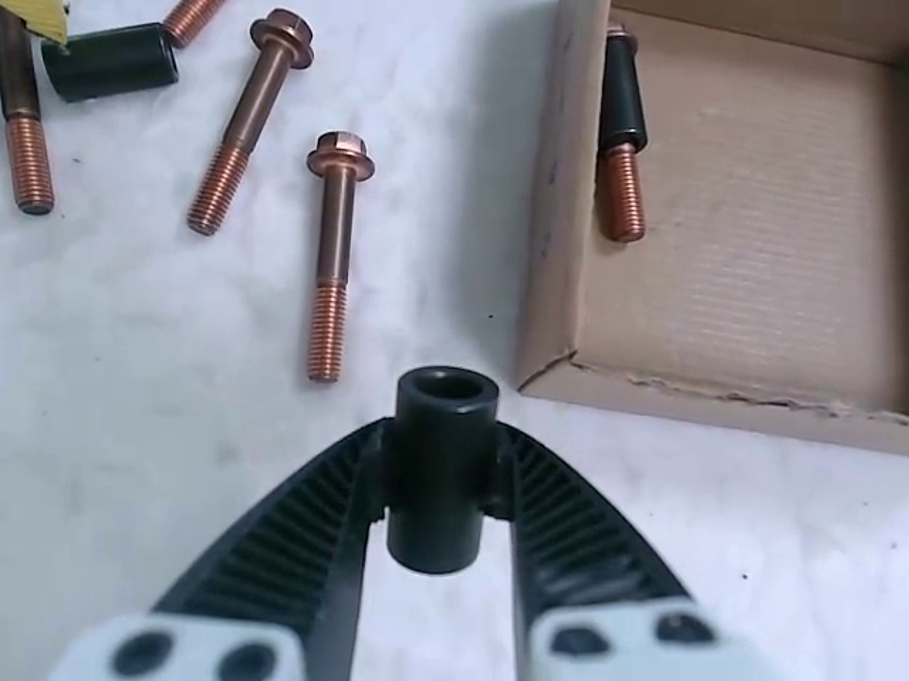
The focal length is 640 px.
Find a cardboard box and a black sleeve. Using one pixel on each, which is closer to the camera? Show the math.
Cardboard box: pixel (781, 229), depth ≈ 21.8 cm
Black sleeve: pixel (443, 417), depth ≈ 11.5 cm
Comparison: 11.5 < 21.8
Closer: black sleeve
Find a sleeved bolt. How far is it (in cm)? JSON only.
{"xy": [618, 135], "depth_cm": 20.2}
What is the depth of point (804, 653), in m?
0.183
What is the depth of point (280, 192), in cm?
20.2
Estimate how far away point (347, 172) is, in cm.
19.4
